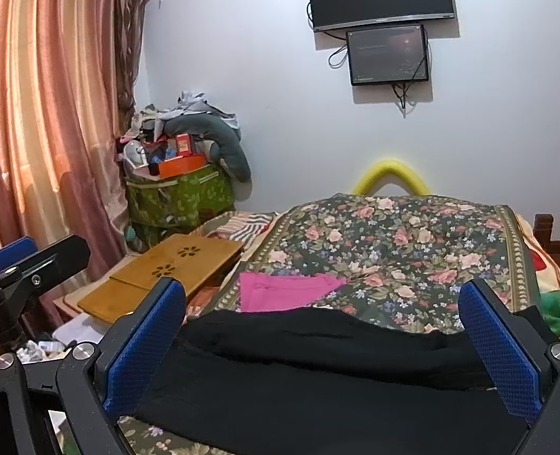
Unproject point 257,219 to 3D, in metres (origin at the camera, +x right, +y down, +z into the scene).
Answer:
(-0.092, -0.033, 1.346)

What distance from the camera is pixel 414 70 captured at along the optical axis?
1318 mm

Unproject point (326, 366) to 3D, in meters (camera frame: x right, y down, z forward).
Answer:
(0.059, 0.194, 0.422)

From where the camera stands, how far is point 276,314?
24.28 inches

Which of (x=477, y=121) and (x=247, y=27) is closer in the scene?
(x=477, y=121)

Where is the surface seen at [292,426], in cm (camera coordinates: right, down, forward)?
(0.7, 22.9, 32.6)

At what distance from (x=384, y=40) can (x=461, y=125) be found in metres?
0.573

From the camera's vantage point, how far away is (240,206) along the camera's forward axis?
2186mm

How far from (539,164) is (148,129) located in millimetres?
2322

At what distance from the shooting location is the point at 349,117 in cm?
163.3

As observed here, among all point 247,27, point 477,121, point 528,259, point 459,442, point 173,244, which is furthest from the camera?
point 247,27

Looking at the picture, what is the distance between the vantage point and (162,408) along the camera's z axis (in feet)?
1.242

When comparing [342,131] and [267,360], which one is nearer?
[267,360]

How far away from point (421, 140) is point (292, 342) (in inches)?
54.36

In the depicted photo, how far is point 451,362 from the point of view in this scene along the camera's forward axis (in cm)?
36.3

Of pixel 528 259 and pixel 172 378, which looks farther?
pixel 528 259

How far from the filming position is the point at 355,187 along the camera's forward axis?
1.771m

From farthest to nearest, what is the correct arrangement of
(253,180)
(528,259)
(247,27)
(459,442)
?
(253,180) → (247,27) → (528,259) → (459,442)

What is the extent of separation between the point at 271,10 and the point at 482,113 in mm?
1288

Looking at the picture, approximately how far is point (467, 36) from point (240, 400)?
66.03 inches

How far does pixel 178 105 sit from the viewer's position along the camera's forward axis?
1.917 metres

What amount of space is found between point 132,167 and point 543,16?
2.455m

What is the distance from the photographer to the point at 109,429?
0.172 ft
